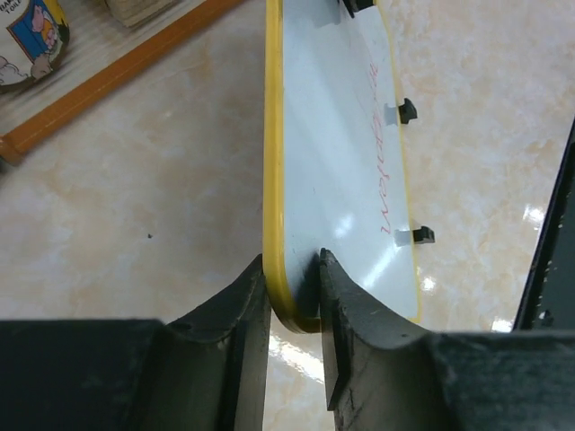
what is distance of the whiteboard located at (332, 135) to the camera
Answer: around 0.192 m
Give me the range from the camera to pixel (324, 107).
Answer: around 0.190 m
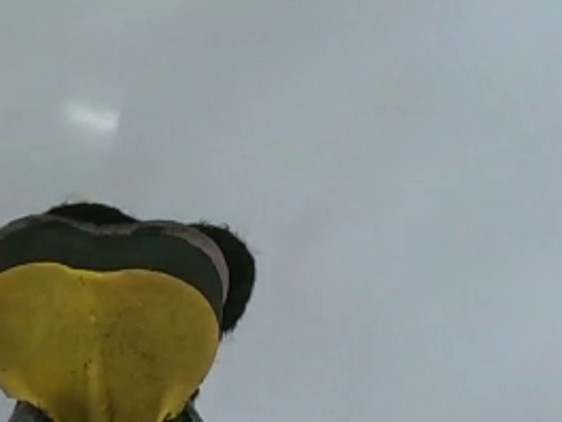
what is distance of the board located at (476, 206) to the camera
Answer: around 0.228 m
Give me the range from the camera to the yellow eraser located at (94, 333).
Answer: around 0.115 m
